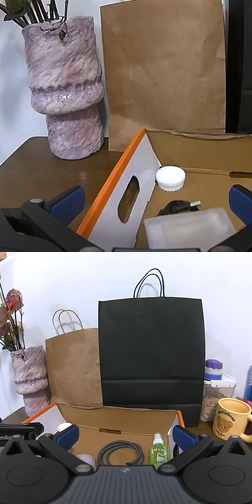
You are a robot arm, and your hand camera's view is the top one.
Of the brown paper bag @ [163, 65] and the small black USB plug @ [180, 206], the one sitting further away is the brown paper bag.
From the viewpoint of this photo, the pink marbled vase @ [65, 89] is 0.322 metres away.
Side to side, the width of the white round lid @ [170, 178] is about 0.041 metres.
